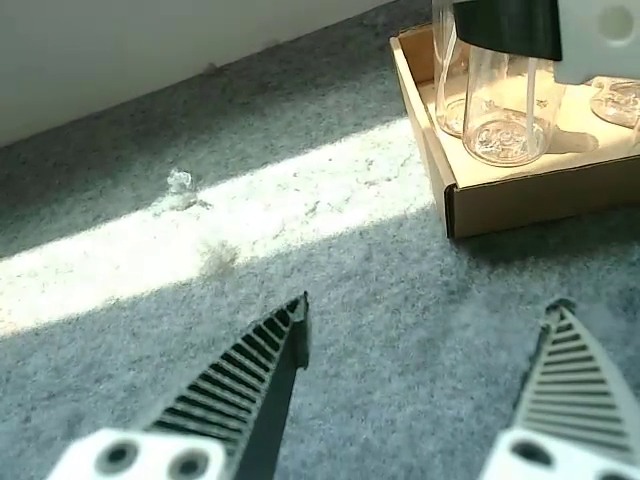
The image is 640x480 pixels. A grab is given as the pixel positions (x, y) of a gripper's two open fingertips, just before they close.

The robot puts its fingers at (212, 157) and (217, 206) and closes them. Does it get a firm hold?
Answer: No

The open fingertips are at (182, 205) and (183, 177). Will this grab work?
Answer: Yes

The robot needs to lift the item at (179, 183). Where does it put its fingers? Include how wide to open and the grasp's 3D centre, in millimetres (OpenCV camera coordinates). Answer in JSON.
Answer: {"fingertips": [[151, 201], [218, 181]], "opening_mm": 51, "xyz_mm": [-96, -35, 322]}

